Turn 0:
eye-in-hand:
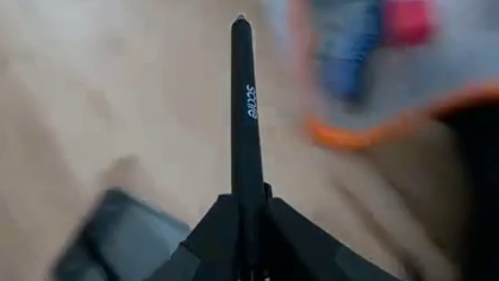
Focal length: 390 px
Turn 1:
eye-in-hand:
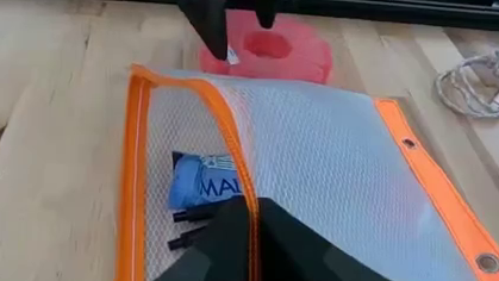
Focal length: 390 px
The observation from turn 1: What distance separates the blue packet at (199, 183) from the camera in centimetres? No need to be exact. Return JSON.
{"result_cm": 25}
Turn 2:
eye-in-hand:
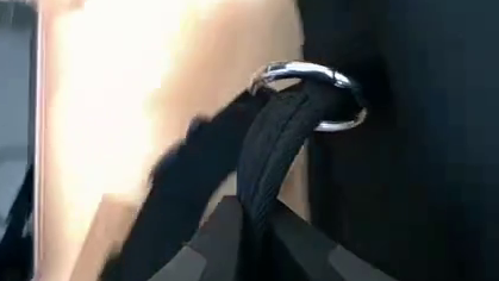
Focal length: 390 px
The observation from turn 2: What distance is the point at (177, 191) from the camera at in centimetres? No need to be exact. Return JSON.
{"result_cm": 21}
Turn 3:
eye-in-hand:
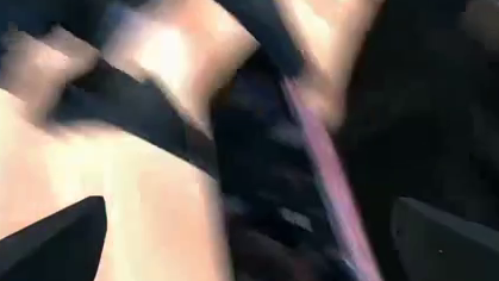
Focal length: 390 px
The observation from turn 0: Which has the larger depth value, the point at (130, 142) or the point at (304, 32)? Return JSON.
{"result": "point at (304, 32)"}
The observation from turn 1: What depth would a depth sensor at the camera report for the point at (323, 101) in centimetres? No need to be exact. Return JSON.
{"result_cm": 34}
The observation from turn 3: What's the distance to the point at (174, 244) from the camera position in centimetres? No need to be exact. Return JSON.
{"result_cm": 36}
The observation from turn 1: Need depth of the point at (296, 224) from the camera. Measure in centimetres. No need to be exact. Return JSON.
{"result_cm": 9}
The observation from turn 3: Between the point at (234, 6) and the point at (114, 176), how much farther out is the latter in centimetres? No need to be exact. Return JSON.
{"result_cm": 23}
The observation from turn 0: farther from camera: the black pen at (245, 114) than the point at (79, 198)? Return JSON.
{"result": false}
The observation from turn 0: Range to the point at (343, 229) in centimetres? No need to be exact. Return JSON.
{"result_cm": 27}
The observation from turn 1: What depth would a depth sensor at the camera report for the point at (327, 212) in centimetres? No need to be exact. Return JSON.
{"result_cm": 27}
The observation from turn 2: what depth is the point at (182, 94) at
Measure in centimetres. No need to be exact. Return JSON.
{"result_cm": 22}
